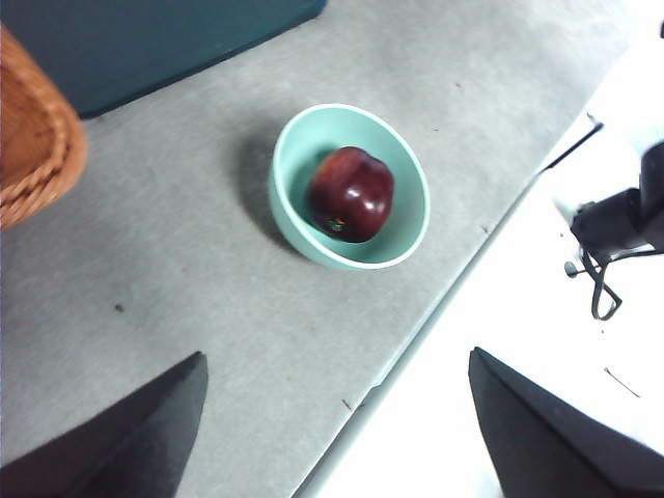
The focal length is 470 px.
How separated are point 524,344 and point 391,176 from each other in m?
0.200

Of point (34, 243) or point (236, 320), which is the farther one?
point (236, 320)

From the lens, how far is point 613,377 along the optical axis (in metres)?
0.459

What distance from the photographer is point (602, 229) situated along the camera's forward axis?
47.3 cm

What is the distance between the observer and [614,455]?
0.074 metres

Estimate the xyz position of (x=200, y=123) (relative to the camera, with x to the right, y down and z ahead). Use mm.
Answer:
(-99, -89, 335)

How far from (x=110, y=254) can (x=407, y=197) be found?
0.673 feet

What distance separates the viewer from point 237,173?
1.105ft

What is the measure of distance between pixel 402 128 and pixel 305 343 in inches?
8.78

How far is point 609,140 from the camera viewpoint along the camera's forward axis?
0.603 meters

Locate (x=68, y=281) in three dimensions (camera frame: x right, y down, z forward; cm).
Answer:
(-15.1, 1.8, 26.5)

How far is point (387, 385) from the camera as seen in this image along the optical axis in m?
0.340

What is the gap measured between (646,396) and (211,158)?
0.474 m

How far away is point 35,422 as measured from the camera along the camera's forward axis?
23.8 centimetres

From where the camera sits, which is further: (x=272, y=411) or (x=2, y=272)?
(x=272, y=411)

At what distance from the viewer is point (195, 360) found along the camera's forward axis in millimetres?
114

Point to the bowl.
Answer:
(407, 222)

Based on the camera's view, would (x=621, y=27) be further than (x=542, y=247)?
Yes
